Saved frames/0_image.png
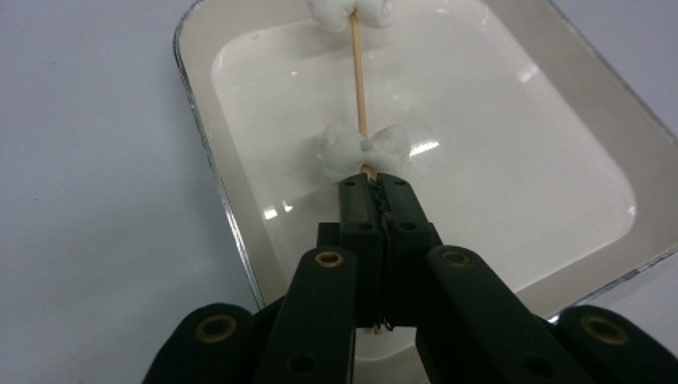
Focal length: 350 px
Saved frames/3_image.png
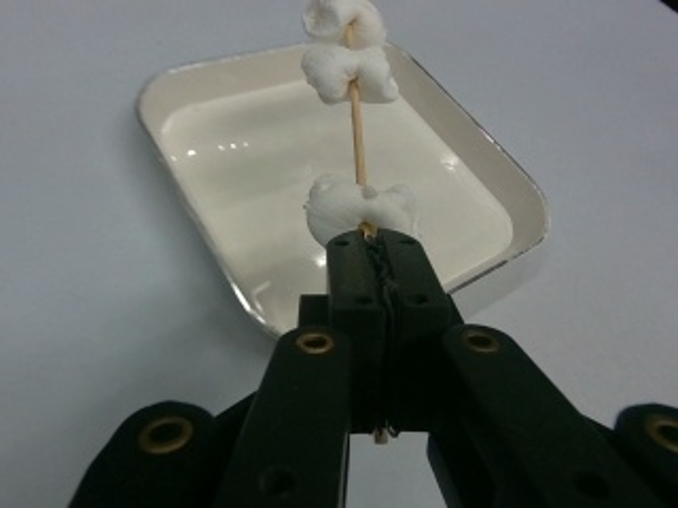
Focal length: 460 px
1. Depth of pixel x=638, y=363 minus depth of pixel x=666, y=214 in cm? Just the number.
-6.0
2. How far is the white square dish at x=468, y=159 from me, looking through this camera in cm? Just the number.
23.7
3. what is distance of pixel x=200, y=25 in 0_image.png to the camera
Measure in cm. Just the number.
12.9
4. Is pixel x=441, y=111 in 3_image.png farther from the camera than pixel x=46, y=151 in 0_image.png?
Yes.
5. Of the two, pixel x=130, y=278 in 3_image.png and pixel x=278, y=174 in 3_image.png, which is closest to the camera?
pixel x=130, y=278 in 3_image.png
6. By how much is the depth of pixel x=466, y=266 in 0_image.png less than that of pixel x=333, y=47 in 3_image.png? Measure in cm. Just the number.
7.3
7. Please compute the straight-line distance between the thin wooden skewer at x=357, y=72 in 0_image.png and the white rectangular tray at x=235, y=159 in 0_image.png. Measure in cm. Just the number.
5.8
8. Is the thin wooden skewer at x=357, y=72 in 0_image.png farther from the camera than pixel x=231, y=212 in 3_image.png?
No.
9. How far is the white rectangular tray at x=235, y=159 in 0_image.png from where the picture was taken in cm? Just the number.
12.2
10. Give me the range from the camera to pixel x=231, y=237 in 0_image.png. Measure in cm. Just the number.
11.3
